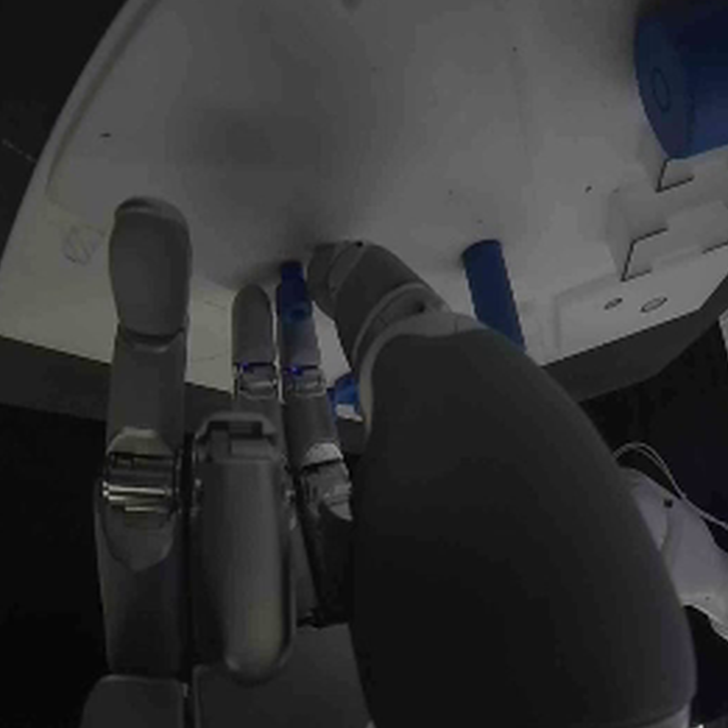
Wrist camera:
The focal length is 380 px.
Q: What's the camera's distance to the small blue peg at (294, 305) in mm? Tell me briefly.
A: Looks like 130 millimetres.
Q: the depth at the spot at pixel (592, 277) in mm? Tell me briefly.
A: About 202 millimetres.
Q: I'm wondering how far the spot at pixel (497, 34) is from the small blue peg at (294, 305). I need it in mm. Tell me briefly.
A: The distance is about 91 millimetres.
